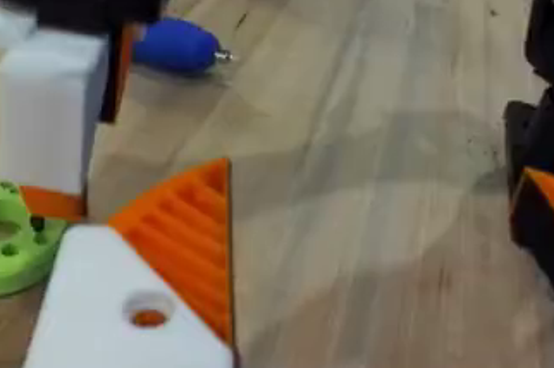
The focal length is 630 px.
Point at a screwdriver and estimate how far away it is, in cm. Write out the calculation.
Location: (181, 45)
Edges: (177, 75), (188, 21)
Size in pixels = √((188 − 177)² + (75 − 21)²) = 55 px
Physical size ≈ 4.9 cm
Depth = focal length × physical size ÷ size in pixels = 630 × 4.9 ÷ 55 = 56.1 cm
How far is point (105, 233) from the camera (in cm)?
15.2
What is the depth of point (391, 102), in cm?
57.0
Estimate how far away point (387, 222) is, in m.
0.436
